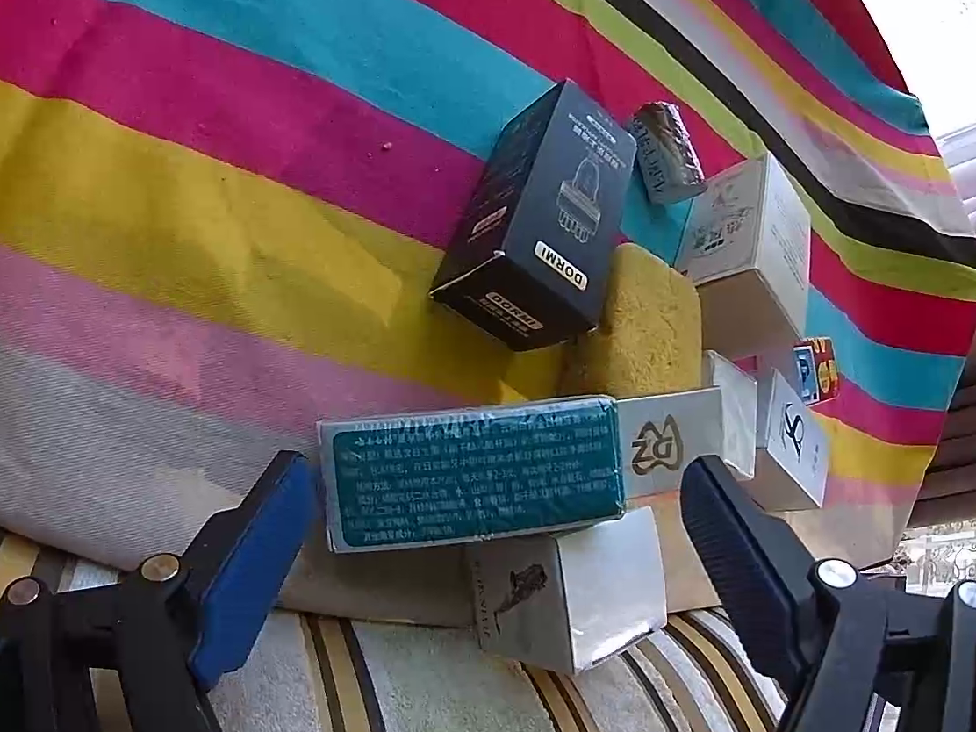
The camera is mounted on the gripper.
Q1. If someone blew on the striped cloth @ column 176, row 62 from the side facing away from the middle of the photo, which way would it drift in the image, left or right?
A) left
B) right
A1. B) right

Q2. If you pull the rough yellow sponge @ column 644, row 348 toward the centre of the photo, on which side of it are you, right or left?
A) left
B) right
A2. A) left

